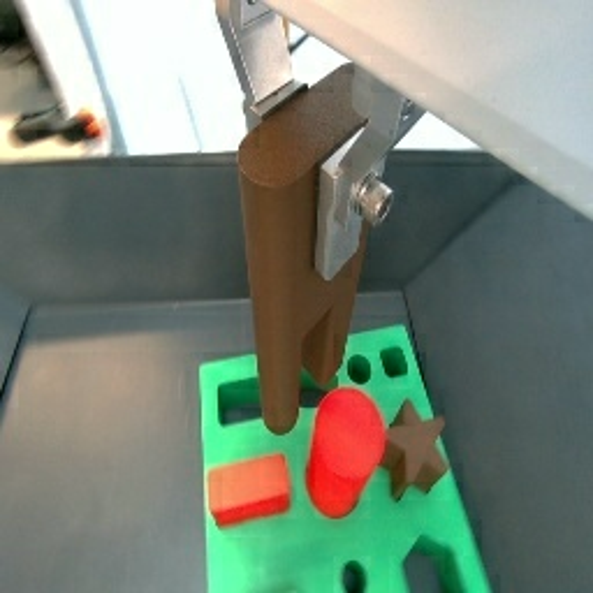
Where along the depth axis is the surface at (302,147), counting from the camera?
=> 12.4 centimetres
Where along the depth axis is the surface at (487,362), counting from the camera?
=> 38.0 centimetres
Where along the depth axis is the surface at (93,156), counting from the camera?
=> 37.8 centimetres
Where along the depth axis is the surface at (297,545), counting from the camera?
=> 31.0 centimetres
